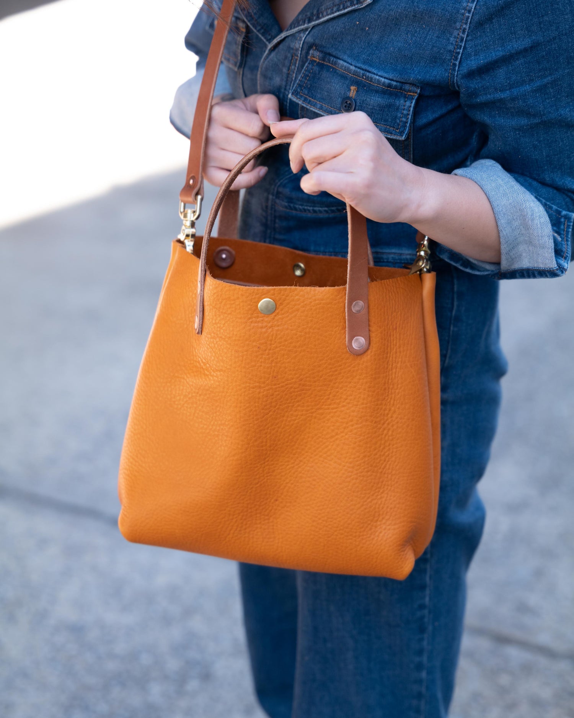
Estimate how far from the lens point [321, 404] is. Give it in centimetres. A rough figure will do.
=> In this image, the depth of point [321, 404] is roughly 86 centimetres.
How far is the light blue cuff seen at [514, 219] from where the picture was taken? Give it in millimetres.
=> The camera sees the light blue cuff seen at [514, 219] at a depth of 833 millimetres.
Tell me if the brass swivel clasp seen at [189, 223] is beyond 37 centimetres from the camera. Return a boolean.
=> True
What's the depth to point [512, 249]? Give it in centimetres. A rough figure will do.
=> The distance between the lens and point [512, 249] is 85 centimetres.
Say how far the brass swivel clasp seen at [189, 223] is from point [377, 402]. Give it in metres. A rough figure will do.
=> The 3D distance between the brass swivel clasp seen at [189, 223] and point [377, 402] comes to 0.23 metres.
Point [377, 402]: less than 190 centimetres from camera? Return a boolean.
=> True
